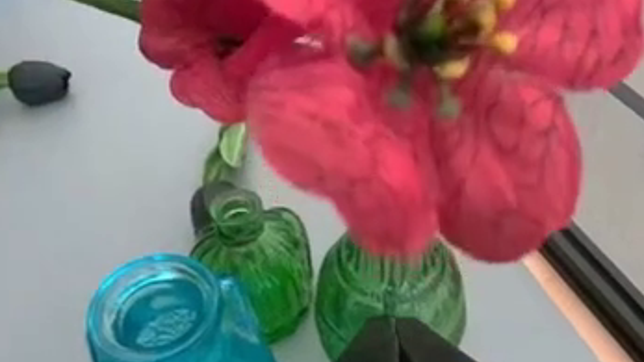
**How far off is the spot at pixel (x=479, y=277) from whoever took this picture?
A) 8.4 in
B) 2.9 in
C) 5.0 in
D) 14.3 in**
D

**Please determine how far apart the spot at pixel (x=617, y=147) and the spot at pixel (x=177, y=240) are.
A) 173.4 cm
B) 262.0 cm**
A

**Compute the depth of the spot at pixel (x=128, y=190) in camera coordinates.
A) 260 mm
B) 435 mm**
B

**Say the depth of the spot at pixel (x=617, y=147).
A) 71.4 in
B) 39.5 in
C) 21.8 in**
A

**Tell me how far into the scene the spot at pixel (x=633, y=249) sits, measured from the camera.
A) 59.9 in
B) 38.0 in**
A

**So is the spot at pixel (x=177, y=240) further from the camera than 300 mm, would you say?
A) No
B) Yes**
B

